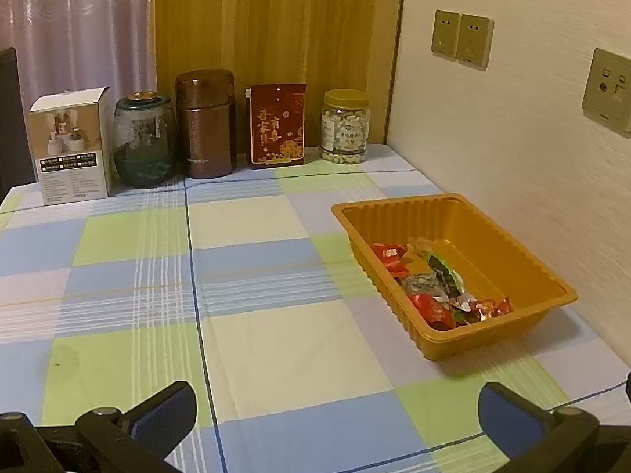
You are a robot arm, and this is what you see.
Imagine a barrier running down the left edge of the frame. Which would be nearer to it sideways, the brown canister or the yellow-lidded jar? The brown canister
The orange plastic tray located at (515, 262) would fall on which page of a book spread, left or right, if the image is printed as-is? Right
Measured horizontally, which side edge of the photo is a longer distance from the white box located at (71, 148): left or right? Right
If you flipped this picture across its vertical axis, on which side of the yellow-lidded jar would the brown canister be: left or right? Right
